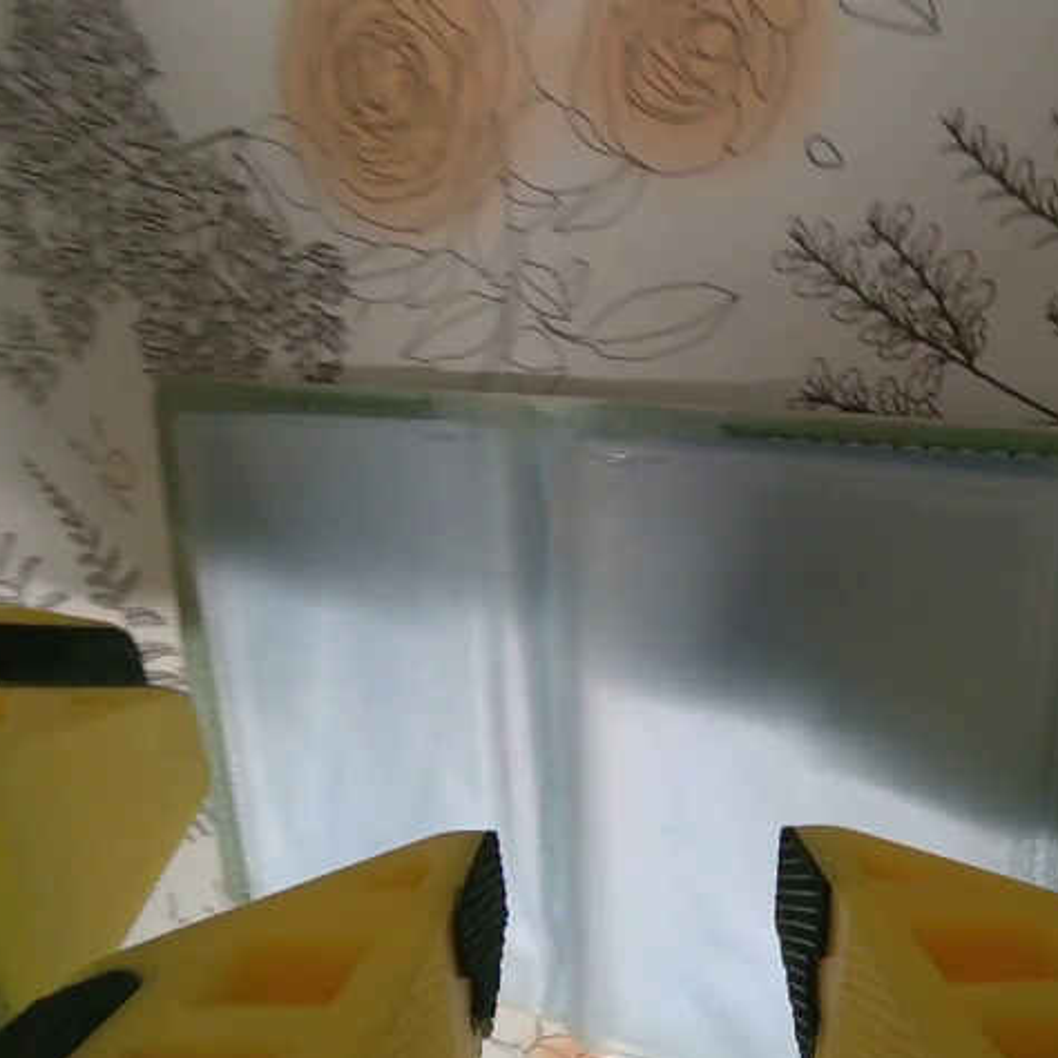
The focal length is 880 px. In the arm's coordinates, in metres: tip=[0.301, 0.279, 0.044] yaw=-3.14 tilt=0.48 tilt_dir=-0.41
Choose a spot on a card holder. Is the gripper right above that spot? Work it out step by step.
Card holder: at (804, 650)
Spot straight below the gripper: (719, 761)
Offset right in the picture ~ 0.011 m
Offset up in the picture ~ 0.017 m
Picture right, in the arm's axes = (cos(yaw), sin(yaw)) = (cos(-3.14), sin(-3.14)) = (-1.000, -0.002)
Picture up, in the arm's axes = (-sin(yaw), cos(yaw)) = (0.002, -1.000)
Move = offset right * picture right + offset up * picture up = 0.011 * (-1.000, -0.002) + 0.017 * (0.002, -1.000) = (-0.011, -0.017) m
Target = tip + move = (0.301, 0.279) + (-0.011, -0.017) = (0.290, 0.262) m
Length of the move = sqrt((-0.011)**2 + (-0.017)**2) = 0.02025 m
Lined up (within 0.02 m)? 0.02025 >= 0.02, so no
